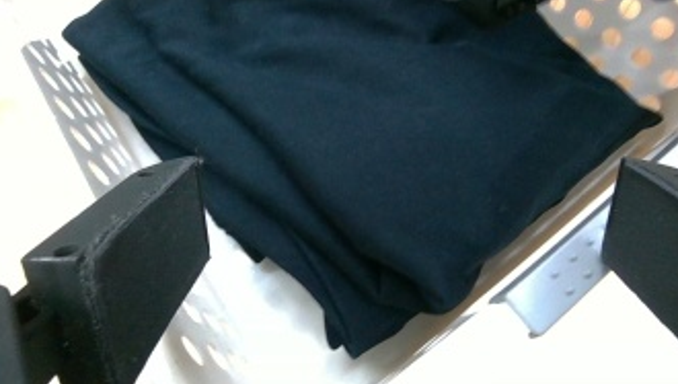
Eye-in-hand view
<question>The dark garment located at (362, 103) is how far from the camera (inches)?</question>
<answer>6.3in</answer>
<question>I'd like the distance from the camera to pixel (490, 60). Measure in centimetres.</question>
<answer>17.8cm</answer>
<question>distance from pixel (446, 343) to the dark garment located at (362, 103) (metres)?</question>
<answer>0.093m</answer>
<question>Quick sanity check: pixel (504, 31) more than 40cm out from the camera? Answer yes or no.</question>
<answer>no</answer>
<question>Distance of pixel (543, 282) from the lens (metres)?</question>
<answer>0.095m</answer>
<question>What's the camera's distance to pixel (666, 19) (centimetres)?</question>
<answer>16.0cm</answer>
